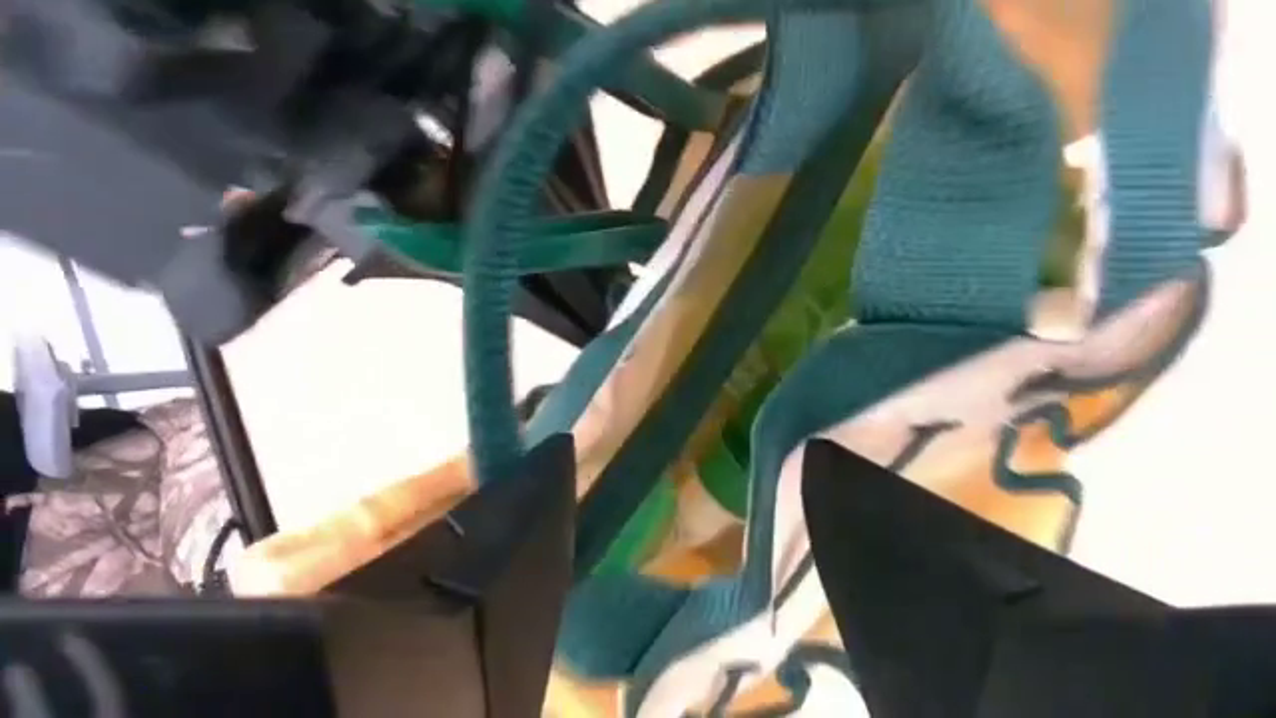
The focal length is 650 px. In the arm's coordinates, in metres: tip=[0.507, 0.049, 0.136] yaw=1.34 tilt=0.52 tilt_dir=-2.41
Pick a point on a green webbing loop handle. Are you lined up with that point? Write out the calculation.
Green webbing loop handle: at (595, 228)
Going straight down, the gripper lands at: (829, 381)
Offset right in the picture ≈ -0.034 m
Offset up in the picture ≈ 0.044 m
Picture right, in the arm's axes = (cos(yaw), sin(yaw)) = (cos(1.34), sin(1.34)) = (0.229, 0.973)
Picture up, in the arm's axes = (-sin(yaw), cos(yaw)) = (-0.973, 0.229)
Move = offset right × picture right + offset up × picture up = -0.034 × (0.229, 0.973) + 0.044 × (-0.973, 0.229) = (-0.051, -0.023) m
New position = tip + move = (0.507, 0.049) + (-0.051, -0.023) = (0.456, 0.026) m
Distance to move = √((-0.051)² + (-0.023)²) = 0.056 m
Lined up (within 0.02 m)? 0.056 ≥ 0.02, so no
